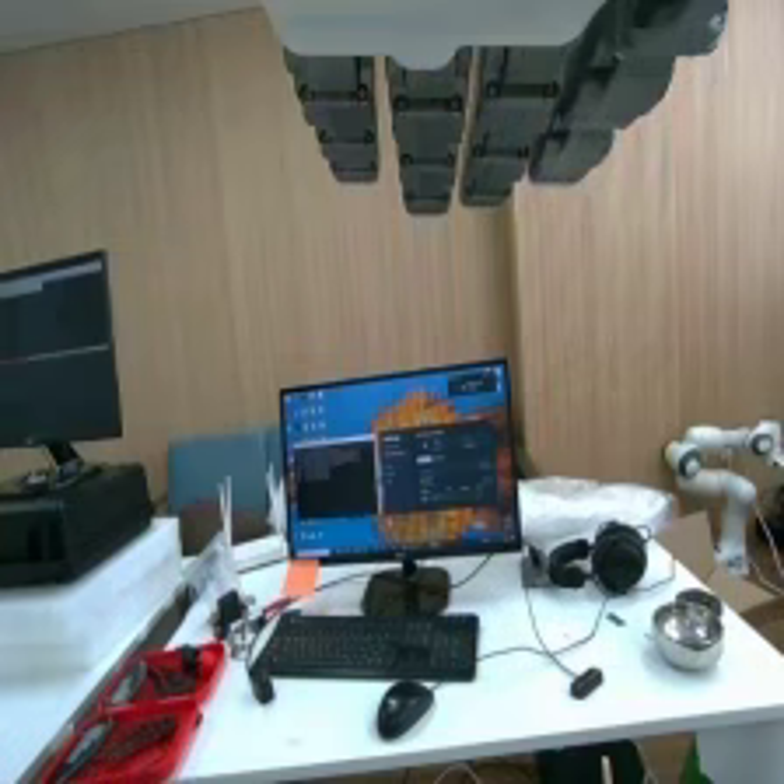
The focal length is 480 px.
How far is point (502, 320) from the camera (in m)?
2.805
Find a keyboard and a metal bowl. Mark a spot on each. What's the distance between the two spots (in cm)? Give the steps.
Keyboard: pixel (439, 649), depth ≈ 92.7 cm
Metal bowl: pixel (687, 635), depth ≈ 81.5 cm
Offset in the image plane ≈ 42.1 cm
Depth offset = 92.7 − 81.5 = 11.2 cm
Straight-line distance = √(offset in the image plane² + depth offset²) = √(42.1² + 11.2²) = 43.6 cm
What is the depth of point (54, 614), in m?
1.004
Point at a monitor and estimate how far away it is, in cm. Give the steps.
Pixel: (411, 470)
Opposite edges: (288, 480), (511, 464)
Size in pixels = √((511 − 288)² + (480 − 464)²) = 224 px
Real size ≈ 52.7 cm
Depth = focal length × real size / size in pixels = 480 × 52.7 / 224 = 112.9 cm
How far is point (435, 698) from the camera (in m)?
0.835
